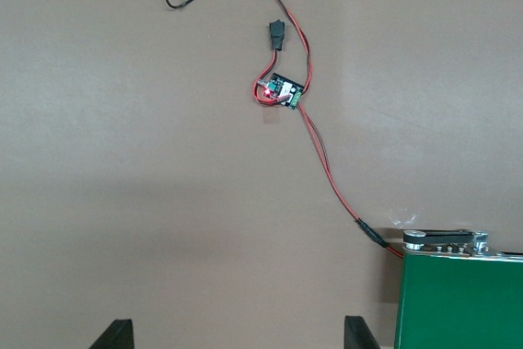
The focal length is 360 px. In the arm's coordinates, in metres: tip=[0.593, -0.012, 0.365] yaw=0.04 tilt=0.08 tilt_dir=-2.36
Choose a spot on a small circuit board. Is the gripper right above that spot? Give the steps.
Small circuit board: at (280, 86)
Where the gripper would land: (271, 196)
Error right in the picture ≈ 0.014 m
Error up in the picture ≈ 0.159 m
Picture right, in the arm's axes = (cos(yaw), sin(yaw)) = (cos(0.04), sin(0.04)) = (0.999, 0.040)
Picture up, in the arm's axes = (-sin(yaw), cos(yaw)) = (-0.040, 0.999)
Move = error right * picture right + error up * picture up = 0.014 * (0.999, 0.040) + 0.159 * (-0.040, 0.999) = (0.008, 0.159) m
New position = tip + move = (0.593, -0.012) + (0.008, 0.159) = (0.601, 0.147) m
Length of the move = sqrt(0.008^2 + 0.159^2) = 0.159 m
Lined up (within 0.02 m)? 0.159 >= 0.02, so no
